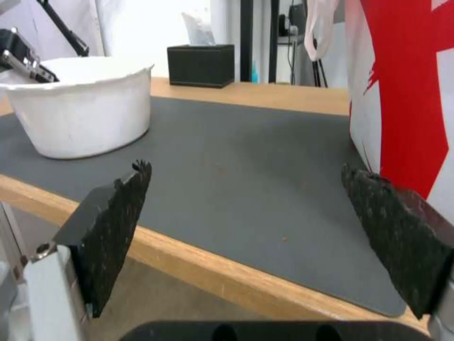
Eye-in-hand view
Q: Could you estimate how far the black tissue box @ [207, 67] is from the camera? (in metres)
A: 0.740 metres
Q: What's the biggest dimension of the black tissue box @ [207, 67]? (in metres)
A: 0.226 metres
